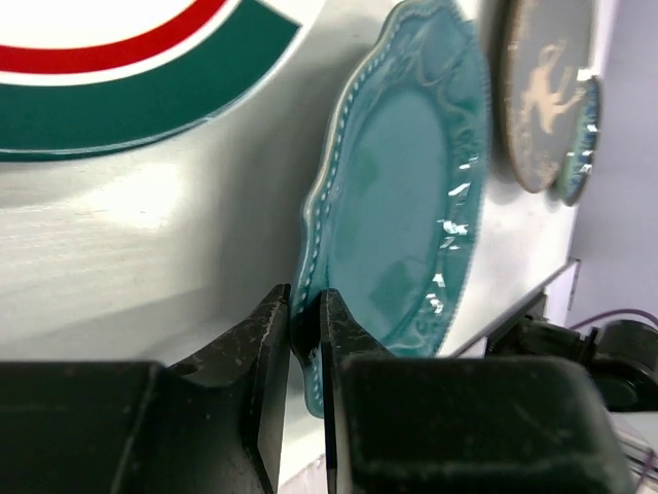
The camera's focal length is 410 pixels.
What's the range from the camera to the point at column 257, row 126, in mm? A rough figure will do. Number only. 153
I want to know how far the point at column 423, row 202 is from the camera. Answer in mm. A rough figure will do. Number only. 239
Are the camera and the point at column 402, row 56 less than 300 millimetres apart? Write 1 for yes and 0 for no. 1
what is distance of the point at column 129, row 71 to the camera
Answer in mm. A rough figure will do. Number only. 103
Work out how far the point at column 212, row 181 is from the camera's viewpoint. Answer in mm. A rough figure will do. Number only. 144
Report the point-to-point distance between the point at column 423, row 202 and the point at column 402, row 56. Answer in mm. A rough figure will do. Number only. 91
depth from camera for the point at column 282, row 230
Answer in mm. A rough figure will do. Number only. 174
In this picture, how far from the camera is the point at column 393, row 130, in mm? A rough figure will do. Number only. 199
